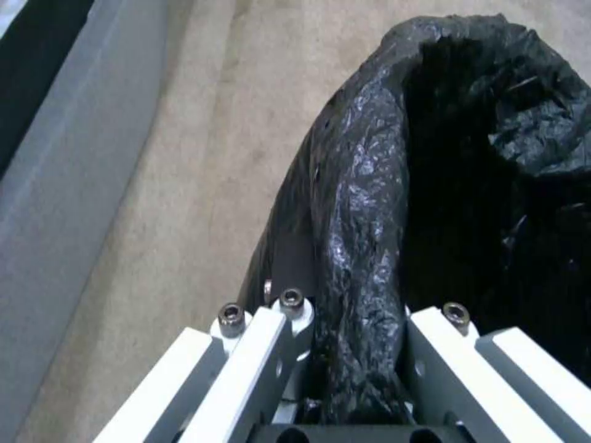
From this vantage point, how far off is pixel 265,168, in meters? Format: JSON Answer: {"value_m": 0.590}
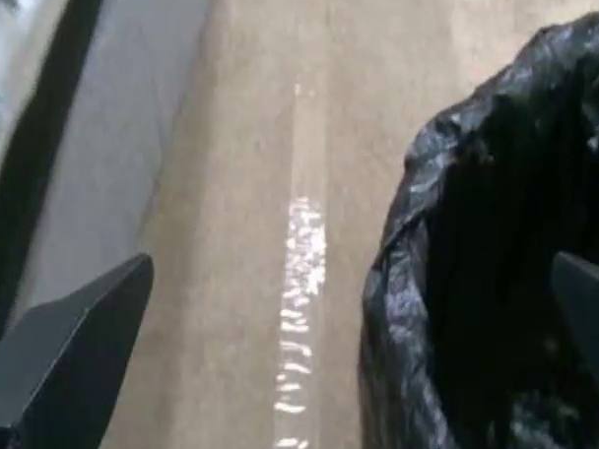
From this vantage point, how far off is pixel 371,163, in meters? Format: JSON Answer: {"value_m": 0.556}
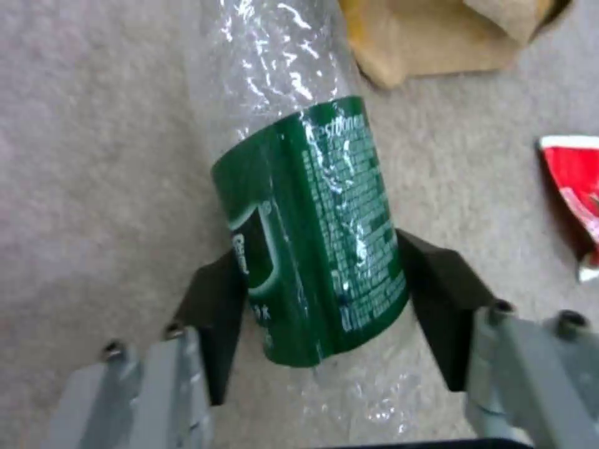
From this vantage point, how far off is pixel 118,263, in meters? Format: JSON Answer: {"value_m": 0.104}
